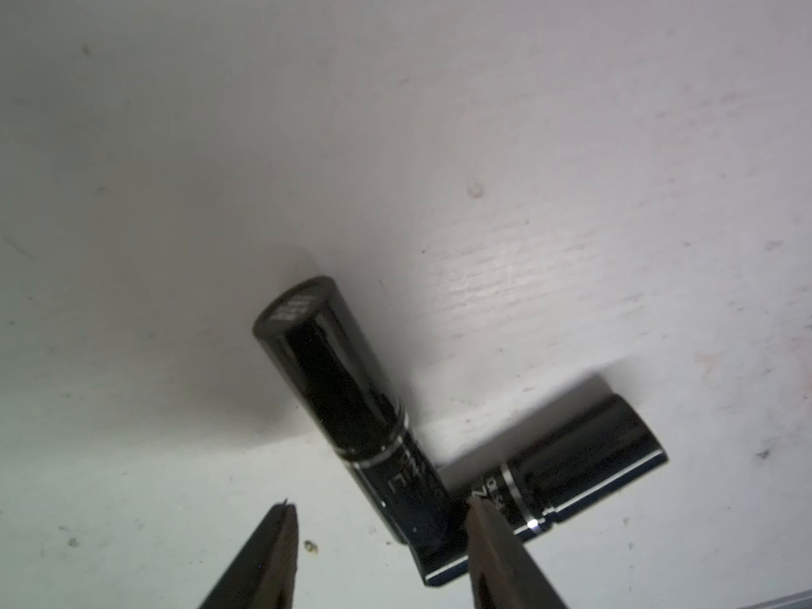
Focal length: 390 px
Relative to the hand, does the black lipstick tube near (305, 330) fall on the left or right?
(A) right (B) left
B
How far ahead, along the approach direction, is the black lipstick tube near (305, 330) from the gripper fingers, in inches?
0.2 inches
To center the gripper's aim on the black lipstick tube near (305, 330), which vertical direction in the camera picture?
(A) up (B) down
A
